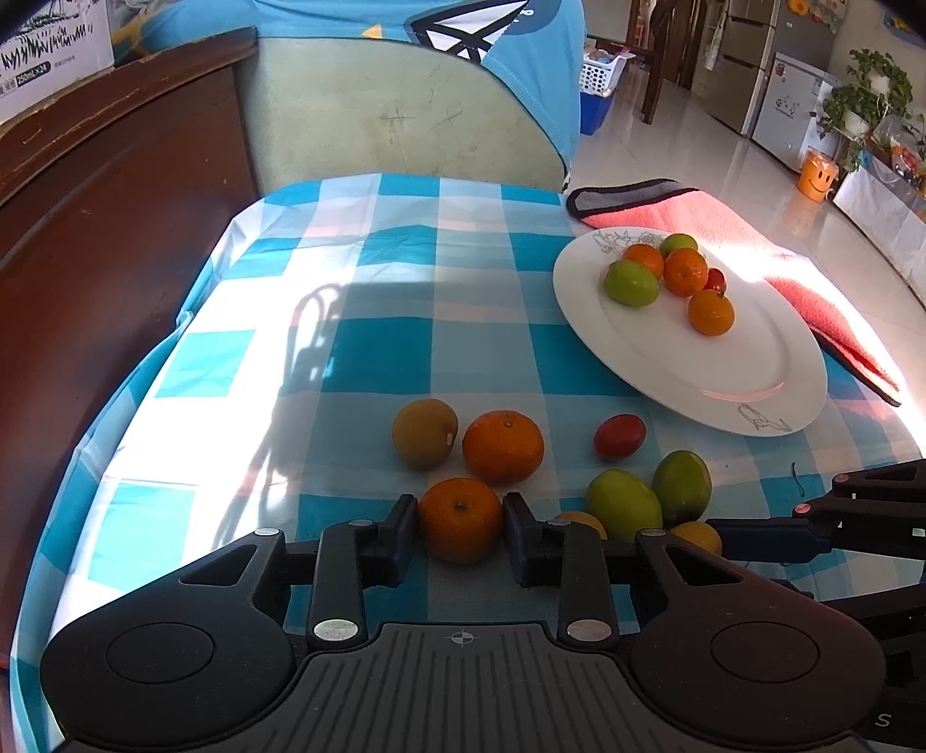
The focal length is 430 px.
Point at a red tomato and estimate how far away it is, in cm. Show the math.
Location: (618, 438)
Edge pixels: (609, 418), (628, 456)
Span in pixels = sqrt((628 - 609)^2 + (456 - 418)^2) = 42 px
True span: about 1.9 cm
Distance = focal length * true span / span in pixels = 430 * 1.9 / 42 = 19.5 cm
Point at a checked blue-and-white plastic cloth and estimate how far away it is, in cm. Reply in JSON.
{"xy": [345, 299], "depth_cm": 26.1}
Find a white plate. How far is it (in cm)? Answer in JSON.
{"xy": [757, 380], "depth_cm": 22.5}
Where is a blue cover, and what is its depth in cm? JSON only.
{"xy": [528, 43], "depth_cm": 26.9}
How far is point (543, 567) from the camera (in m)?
0.100
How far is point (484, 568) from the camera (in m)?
0.162
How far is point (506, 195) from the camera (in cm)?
36.4
